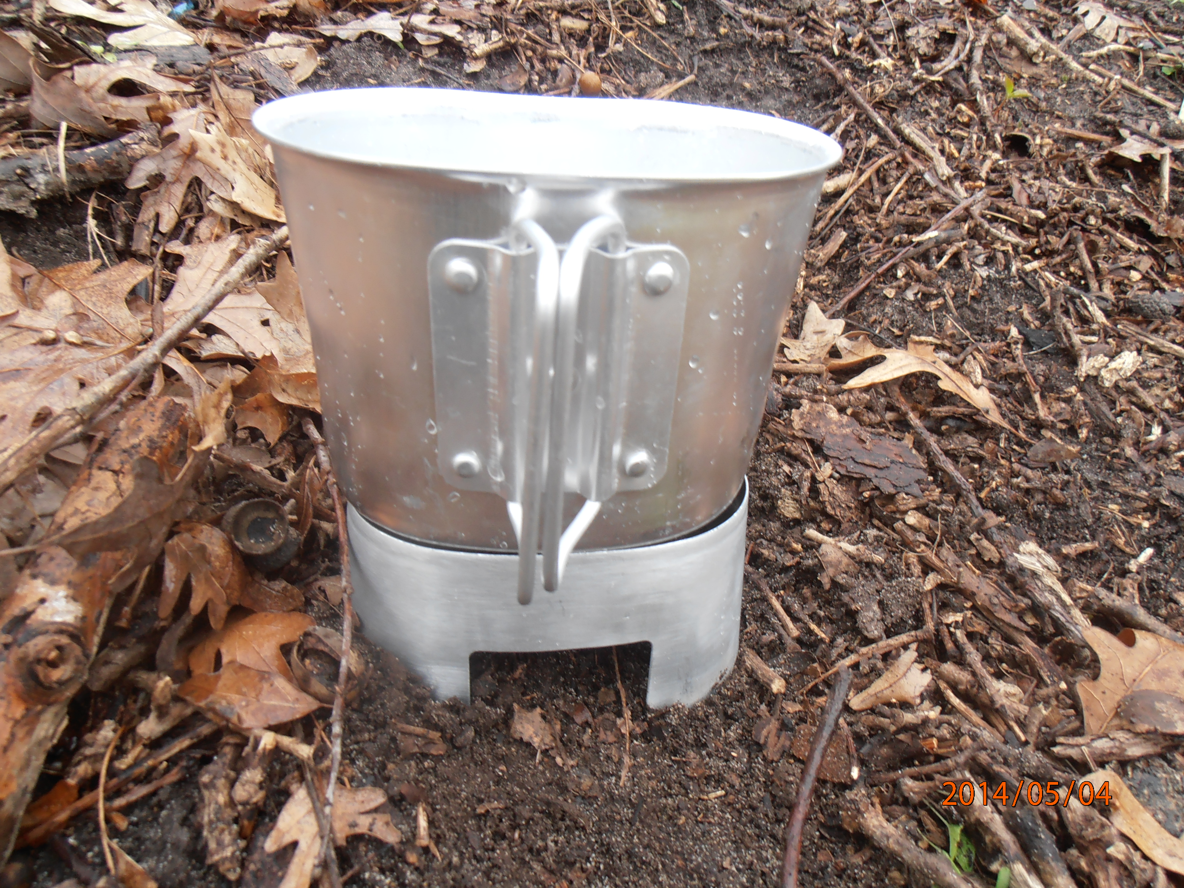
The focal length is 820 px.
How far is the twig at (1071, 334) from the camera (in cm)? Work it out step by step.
Edge pixels: (1050, 292), (1085, 376)
True size ≈ 4.7 cm
Apparent size = √((1085 − 1050)² + (376 − 292)²) = 91 px
Depth = focal length × true size / apparent size = 820 × 4.7 / 91 = 42.4 cm
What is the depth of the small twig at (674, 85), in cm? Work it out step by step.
Edge pixels: (648, 98), (696, 74)
True size ≈ 4.2 cm
Apparent size = √((696 − 648)² + (98 − 74)²) = 54 px
Depth = focal length × true size / apparent size = 820 × 4.2 / 54 = 63.8 cm
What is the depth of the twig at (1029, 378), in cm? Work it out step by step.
Edge pixels: (1010, 324), (1047, 427)
True size ≈ 5.1 cm
Apparent size = √((1047 − 1010)² + (427 − 324)²) = 109 px
Depth = focal length × true size / apparent size = 820 × 5.1 / 109 = 38.4 cm
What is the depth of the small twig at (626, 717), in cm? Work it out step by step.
Edge pixels: (615, 648), (623, 786)
True size ≈ 3.7 cm
Apparent size = √((623 − 615)² + (786 − 648)²) = 138 px
Depth = focal length × true size / apparent size = 820 × 3.7 / 138 = 22.0 cm
